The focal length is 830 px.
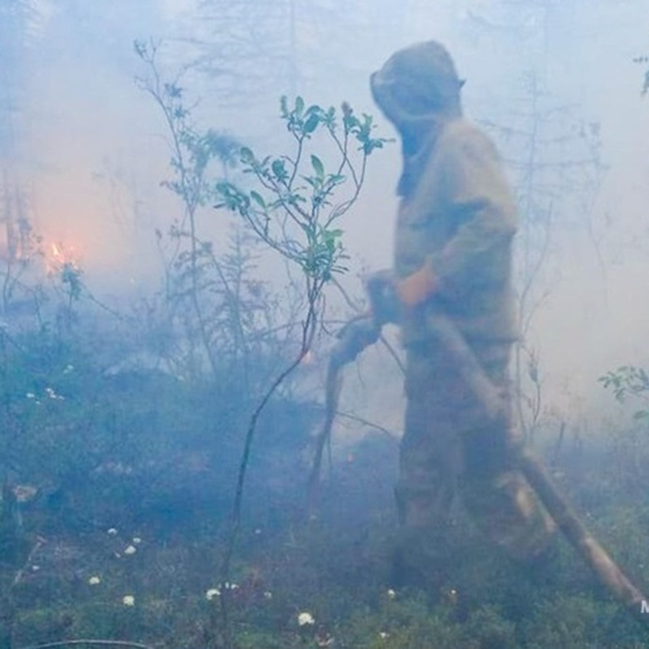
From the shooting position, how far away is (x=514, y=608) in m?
4.93

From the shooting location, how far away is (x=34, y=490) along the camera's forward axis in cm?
702

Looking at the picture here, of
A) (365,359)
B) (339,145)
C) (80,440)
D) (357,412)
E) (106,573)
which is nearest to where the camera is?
(339,145)

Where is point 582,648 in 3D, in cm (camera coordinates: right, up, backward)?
(138, -173, -442)

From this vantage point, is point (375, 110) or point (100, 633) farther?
point (375, 110)

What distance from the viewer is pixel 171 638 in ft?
15.3

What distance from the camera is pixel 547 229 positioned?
1126 cm

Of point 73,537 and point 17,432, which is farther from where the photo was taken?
point 17,432

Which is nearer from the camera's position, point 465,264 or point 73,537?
point 465,264

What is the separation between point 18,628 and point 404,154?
3.69 meters

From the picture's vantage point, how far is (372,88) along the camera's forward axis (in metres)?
5.23

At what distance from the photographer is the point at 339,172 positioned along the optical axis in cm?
471

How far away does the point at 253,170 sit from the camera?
462cm

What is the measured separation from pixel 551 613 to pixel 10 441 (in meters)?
5.08

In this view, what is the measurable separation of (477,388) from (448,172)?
1311 millimetres

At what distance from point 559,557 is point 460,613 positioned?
2.85ft

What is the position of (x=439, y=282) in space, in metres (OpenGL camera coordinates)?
(0.69, 0.25, -4.93)

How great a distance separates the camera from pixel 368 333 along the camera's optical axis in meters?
5.82

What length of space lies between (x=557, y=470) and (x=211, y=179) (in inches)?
491

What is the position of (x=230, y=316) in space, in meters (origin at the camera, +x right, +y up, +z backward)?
(-1.05, 0.09, -9.23)

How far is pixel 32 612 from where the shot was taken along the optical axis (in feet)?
16.2

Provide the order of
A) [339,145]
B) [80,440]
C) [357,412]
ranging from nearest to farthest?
1. [339,145]
2. [80,440]
3. [357,412]

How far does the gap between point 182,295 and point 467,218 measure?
18.1 ft
